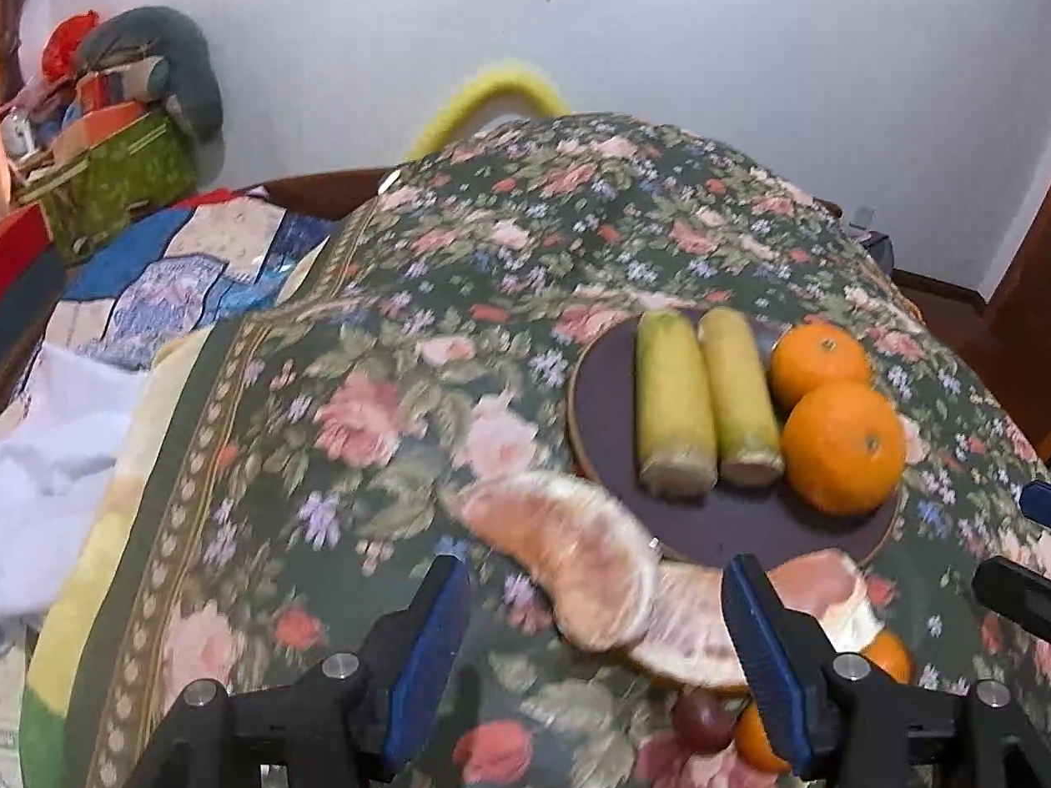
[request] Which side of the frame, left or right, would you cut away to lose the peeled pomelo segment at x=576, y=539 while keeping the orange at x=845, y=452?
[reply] left
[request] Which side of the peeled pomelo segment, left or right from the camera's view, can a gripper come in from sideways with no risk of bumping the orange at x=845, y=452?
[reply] left
